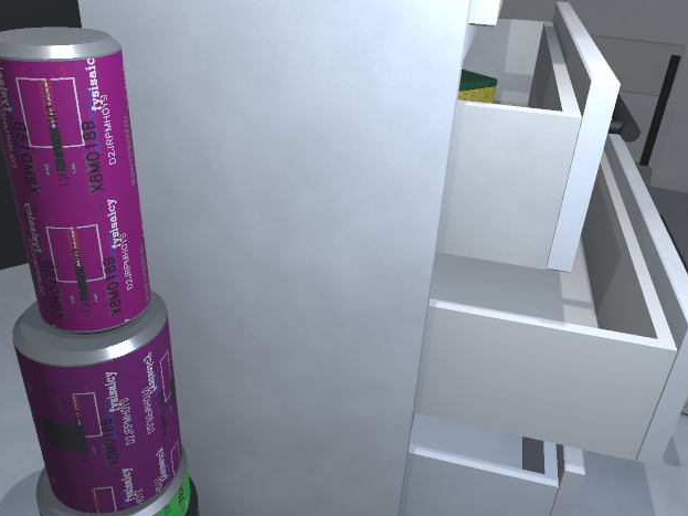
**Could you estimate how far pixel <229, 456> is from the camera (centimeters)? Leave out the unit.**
41

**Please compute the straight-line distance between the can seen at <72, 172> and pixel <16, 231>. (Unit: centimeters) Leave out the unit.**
69

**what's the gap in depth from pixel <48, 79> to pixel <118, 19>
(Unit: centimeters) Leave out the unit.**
5

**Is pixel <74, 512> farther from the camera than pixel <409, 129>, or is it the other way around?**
pixel <74, 512>

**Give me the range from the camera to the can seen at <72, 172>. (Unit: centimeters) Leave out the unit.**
25

